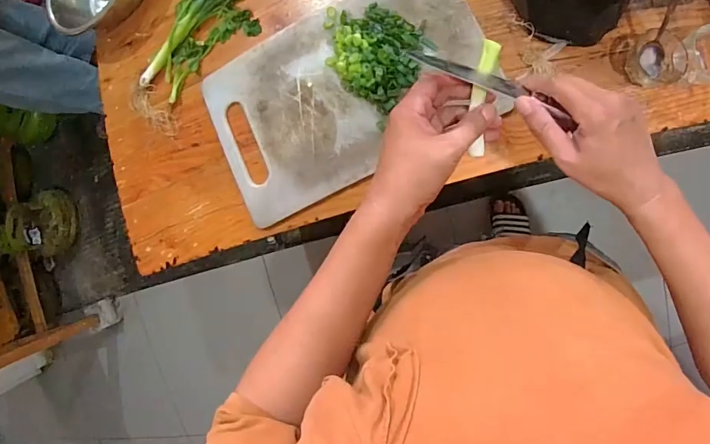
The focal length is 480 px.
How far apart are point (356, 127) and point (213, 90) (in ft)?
0.771

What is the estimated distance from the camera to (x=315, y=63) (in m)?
0.635

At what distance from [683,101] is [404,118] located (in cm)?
43.8

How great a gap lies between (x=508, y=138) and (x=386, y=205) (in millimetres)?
296

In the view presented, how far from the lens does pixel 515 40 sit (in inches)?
22.62

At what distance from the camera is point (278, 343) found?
14.99 inches

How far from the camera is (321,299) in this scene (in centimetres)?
37.1

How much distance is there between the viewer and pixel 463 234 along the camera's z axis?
123.7 cm

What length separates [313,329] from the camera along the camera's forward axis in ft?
1.213

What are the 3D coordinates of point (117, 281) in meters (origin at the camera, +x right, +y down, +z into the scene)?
(-0.984, 0.224, 1.756)

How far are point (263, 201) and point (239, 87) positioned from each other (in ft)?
0.563

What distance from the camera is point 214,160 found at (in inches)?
27.31

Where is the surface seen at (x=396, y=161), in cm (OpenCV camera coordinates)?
(3.2, -4.8, 37.3)

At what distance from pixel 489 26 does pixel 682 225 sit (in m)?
0.379

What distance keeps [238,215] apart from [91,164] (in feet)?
4.544

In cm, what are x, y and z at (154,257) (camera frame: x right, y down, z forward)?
(-33.9, 5.4, 74.4)

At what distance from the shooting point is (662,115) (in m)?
0.535

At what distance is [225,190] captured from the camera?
690mm
